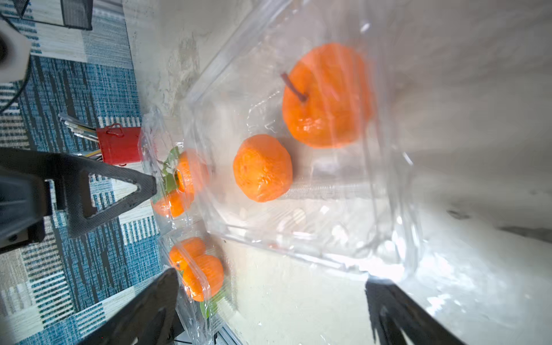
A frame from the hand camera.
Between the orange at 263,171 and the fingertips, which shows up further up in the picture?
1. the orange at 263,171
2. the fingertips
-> 1
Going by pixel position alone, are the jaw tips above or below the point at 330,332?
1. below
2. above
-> 2
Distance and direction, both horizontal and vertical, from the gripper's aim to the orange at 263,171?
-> Left: 0.4 in, up: 0.6 in.
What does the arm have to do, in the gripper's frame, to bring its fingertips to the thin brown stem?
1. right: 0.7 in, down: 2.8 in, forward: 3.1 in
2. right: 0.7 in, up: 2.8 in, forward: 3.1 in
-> 2
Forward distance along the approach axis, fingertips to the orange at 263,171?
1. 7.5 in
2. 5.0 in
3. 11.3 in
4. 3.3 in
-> 4
